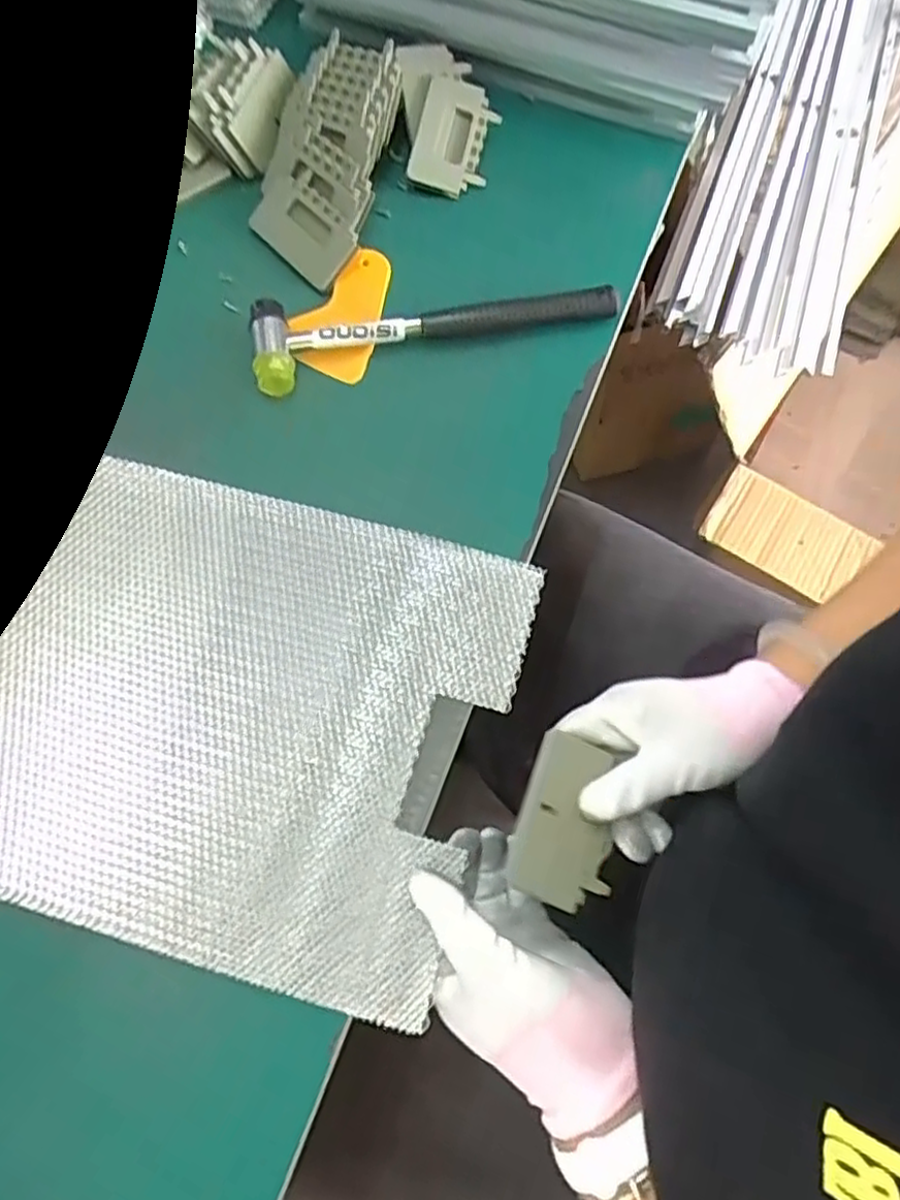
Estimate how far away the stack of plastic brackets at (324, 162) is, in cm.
51.9
